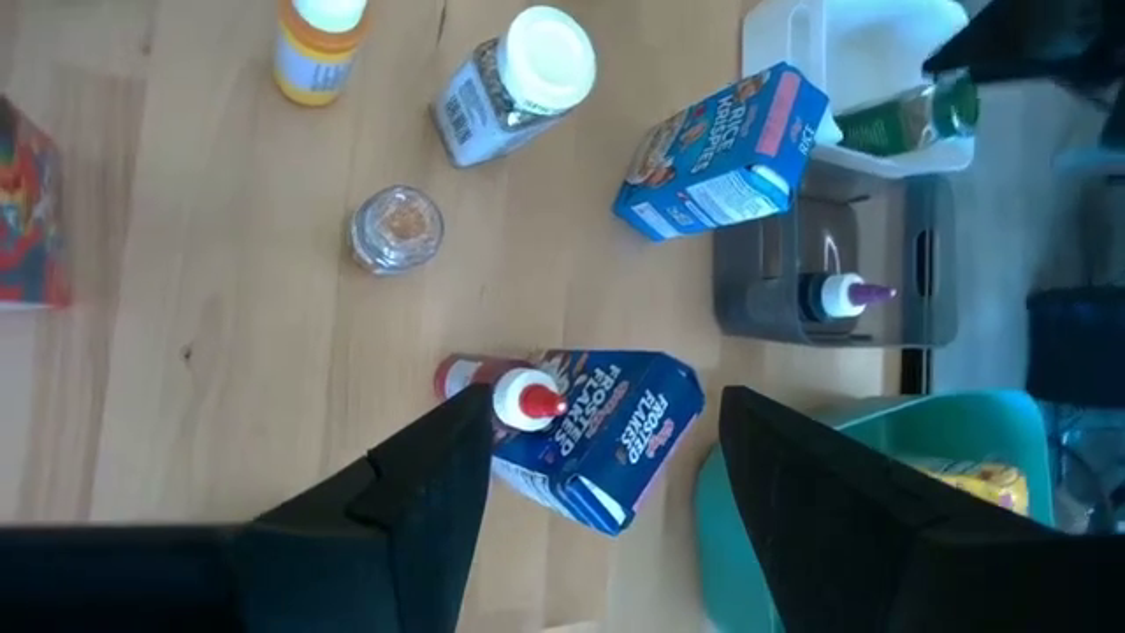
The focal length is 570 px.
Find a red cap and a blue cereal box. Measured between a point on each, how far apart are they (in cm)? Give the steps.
Red cap: at (540, 403), depth ≈ 25.1 cm
Blue cereal box: at (721, 159), depth ≈ 31.3 cm
Gap across the image ≈ 15.7 cm
Depth gap = 31.3 − 25.1 = 6.2 cm
Distance = √(gap across the image² + depth gap²) = √(15.7² + 6.2²) = 16.9 cm
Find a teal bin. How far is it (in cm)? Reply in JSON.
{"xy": [981, 424], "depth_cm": 45.9}
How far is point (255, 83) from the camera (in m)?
0.290
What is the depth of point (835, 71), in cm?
51.6
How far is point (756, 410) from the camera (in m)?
0.093
